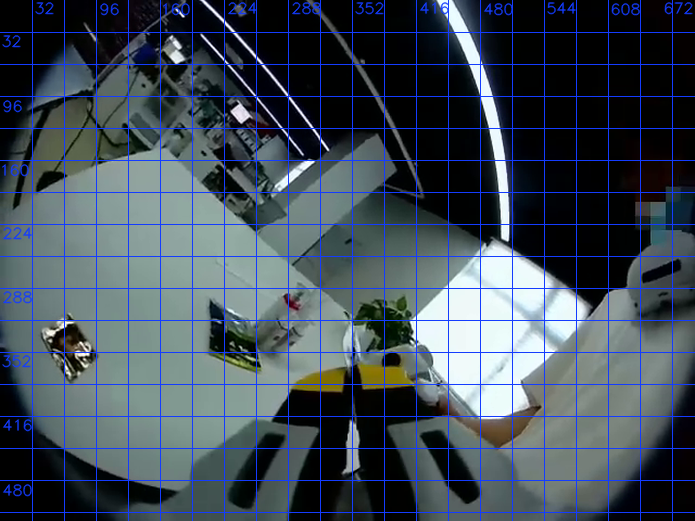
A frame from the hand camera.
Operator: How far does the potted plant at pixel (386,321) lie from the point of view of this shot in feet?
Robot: 3.7 ft
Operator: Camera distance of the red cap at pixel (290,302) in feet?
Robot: 1.5 ft
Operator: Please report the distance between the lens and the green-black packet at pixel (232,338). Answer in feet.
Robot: 1.3 ft
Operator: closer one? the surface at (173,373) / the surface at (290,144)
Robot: the surface at (173,373)
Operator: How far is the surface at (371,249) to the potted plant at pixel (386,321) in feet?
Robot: 8.2 ft
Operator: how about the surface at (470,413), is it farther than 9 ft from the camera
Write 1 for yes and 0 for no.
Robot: 0
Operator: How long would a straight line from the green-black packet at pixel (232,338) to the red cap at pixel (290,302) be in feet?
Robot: 0.5 ft
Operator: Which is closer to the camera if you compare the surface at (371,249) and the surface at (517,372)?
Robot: the surface at (517,372)
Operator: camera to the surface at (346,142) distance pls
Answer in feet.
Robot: 10.5 ft
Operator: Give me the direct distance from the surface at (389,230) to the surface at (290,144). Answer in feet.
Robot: 12.1 ft
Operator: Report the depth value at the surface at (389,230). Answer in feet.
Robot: 11.9 ft
